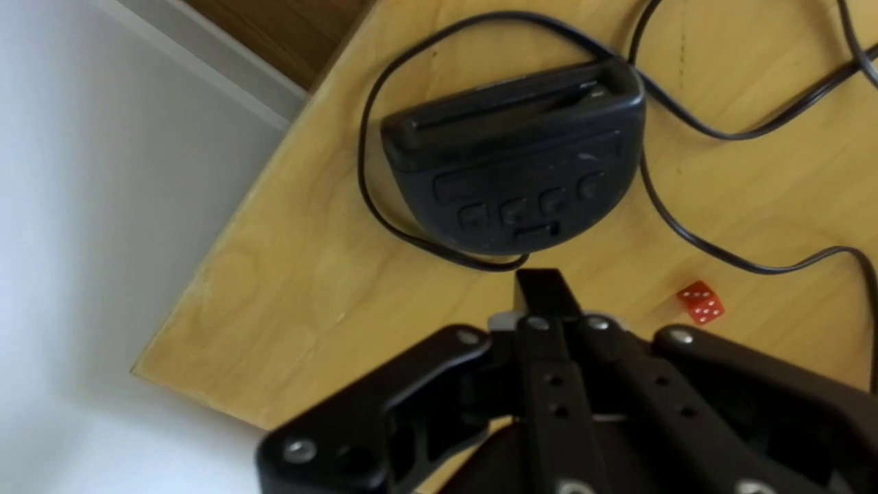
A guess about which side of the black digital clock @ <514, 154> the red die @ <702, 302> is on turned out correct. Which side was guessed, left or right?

Right.

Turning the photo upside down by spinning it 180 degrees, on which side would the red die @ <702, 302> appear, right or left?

Left.

